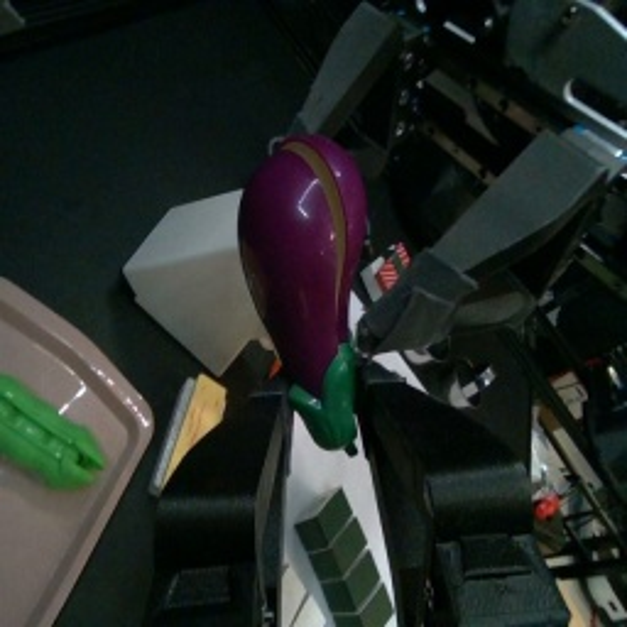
Along the camera's viewing axis, the surface at x=101, y=258 is 32.3 cm out.
The estimated depth of the surface at x=503, y=508 from the camera is 7.1 cm.
Along the camera's viewing axis, the surface at x=162, y=123 is 41.2 cm out.
The scene depth at the surface at x=180, y=229 is 31.4 cm.
The surface at x=79, y=542 sits 24.4 cm from the camera.
The straight-line distance between the surface at x=79, y=542 and the surface at x=101, y=258 is 16.9 cm.
